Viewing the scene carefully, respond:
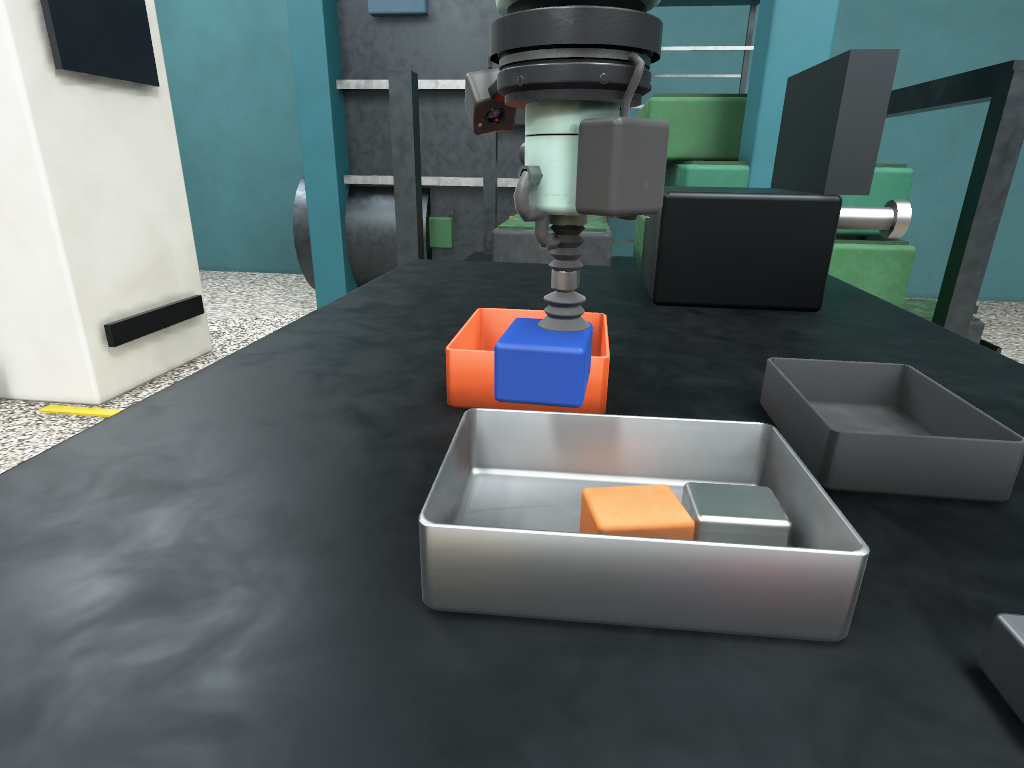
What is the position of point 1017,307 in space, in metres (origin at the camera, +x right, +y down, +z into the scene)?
(4.118, -0.623, 4.843)

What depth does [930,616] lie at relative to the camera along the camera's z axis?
28.9 centimetres

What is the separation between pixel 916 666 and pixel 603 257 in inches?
65.97

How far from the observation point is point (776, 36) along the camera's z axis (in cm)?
151.0

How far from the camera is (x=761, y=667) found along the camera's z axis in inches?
10.17

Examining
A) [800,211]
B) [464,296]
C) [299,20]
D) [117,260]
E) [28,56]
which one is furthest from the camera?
[299,20]

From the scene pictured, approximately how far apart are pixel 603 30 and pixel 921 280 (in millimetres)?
6018

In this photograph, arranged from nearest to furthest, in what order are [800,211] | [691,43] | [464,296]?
[800,211] < [464,296] < [691,43]

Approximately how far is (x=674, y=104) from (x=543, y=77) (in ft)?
5.83

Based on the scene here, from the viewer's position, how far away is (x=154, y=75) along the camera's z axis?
2.76 meters

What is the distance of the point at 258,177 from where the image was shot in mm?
5499

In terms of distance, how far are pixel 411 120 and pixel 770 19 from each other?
0.95 metres

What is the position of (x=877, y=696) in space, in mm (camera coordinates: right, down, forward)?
(151, 129, 245)

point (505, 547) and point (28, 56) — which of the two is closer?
point (505, 547)

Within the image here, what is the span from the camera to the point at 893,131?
186.07 inches

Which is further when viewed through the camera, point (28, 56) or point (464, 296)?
point (28, 56)

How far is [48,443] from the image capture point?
7.496 ft

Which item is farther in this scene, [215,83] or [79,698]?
[215,83]

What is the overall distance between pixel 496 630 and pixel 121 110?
10.571 ft

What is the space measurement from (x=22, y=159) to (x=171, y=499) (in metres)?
2.69

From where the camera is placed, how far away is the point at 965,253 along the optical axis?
1471mm

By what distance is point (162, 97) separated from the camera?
2.89 metres

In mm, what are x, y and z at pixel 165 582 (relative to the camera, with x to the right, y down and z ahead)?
(-177, 102, 304)
